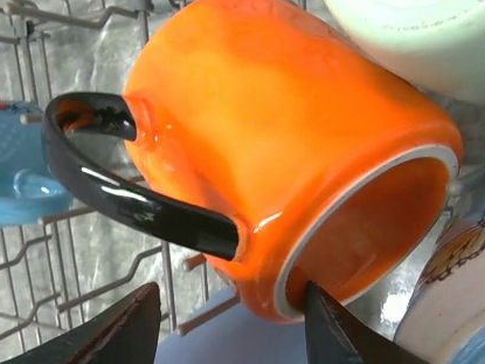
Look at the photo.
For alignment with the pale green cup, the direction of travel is right.
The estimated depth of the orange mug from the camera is 0.117 metres.
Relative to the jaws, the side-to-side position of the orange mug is 0.012 metres to the right.
